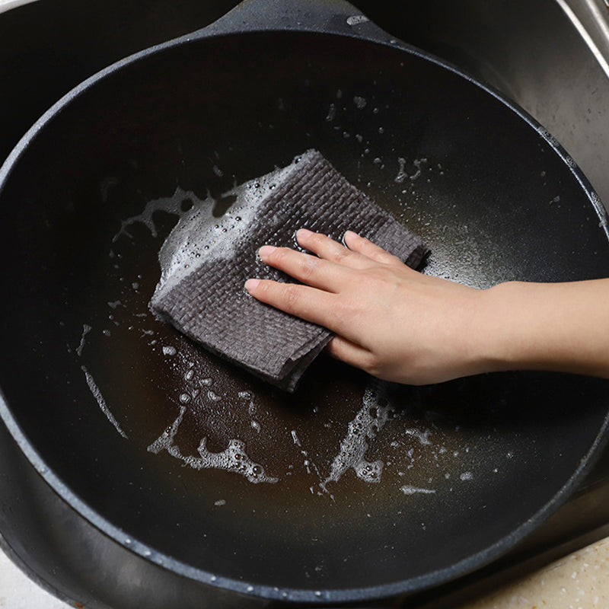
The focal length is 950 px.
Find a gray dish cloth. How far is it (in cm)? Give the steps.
Position in the image: (237, 259)
Endpoints: (185, 333), (356, 189)
Size in the image = √((356 - 185)² + (333 - 189)²) = 224 px
Real size ≈ 15.0 cm
Depth = focal length × real size / size in the image = 950 × 15.0 / 224 = 63.6 cm
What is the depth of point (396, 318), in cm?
57.1
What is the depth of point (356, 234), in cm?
64.5
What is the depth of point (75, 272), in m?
0.625
